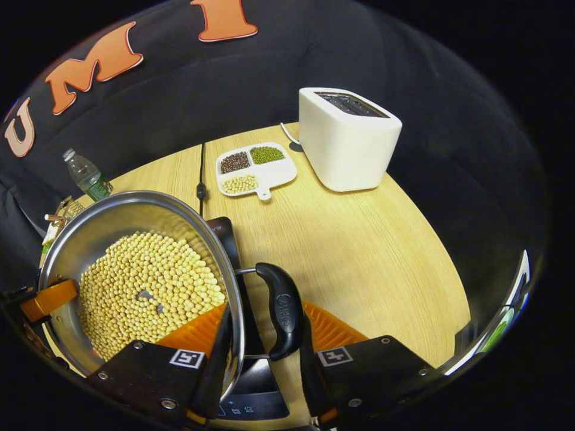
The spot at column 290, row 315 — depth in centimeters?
approx. 11.0 centimetres
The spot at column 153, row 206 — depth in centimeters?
approx. 14.6 centimetres
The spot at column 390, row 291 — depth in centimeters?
approx. 20.5 centimetres
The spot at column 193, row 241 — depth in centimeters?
approx. 16.4 centimetres
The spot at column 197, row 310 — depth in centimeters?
approx. 13.7 centimetres
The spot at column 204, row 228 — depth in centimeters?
approx. 13.0 centimetres
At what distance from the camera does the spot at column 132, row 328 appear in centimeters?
approx. 10.7 centimetres
